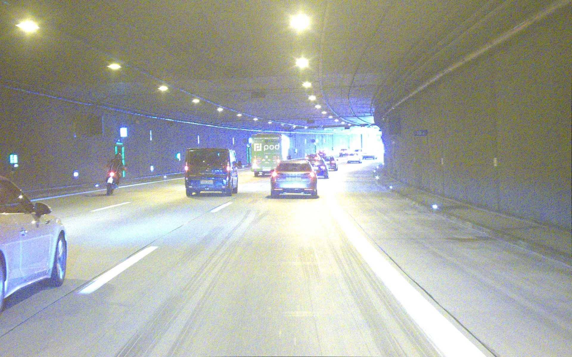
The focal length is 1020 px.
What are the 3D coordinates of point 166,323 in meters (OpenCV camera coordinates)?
(-1.10, 1.38, 9.49)

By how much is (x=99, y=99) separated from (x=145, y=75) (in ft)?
35.4

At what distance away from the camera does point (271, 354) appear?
8.11 meters

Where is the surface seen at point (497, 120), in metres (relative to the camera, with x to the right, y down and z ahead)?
(5.34, -1.34, 25.52)

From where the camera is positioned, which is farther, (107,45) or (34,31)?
(107,45)

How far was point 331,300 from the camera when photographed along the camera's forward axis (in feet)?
36.1

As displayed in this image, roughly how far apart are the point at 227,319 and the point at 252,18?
17336 millimetres

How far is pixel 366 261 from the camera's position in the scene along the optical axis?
15392 millimetres

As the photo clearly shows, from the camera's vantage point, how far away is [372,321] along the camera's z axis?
32.1 ft

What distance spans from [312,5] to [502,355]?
17862 millimetres

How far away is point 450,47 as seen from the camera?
29.5 metres

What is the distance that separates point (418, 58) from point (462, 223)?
15.6m

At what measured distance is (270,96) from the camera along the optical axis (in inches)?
2175

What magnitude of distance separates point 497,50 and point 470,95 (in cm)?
616

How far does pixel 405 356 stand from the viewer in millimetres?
7941

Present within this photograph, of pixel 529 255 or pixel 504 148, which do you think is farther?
pixel 504 148

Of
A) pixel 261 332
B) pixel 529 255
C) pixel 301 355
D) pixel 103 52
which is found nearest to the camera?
pixel 301 355

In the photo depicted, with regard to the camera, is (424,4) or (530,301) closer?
(530,301)

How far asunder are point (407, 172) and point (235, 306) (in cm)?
4707

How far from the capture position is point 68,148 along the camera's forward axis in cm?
4690

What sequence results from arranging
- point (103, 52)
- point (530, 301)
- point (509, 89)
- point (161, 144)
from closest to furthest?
point (530, 301) → point (509, 89) → point (103, 52) → point (161, 144)

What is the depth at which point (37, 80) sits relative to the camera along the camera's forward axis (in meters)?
40.5

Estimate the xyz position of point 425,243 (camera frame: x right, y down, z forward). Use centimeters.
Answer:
(257, 125, 1854)
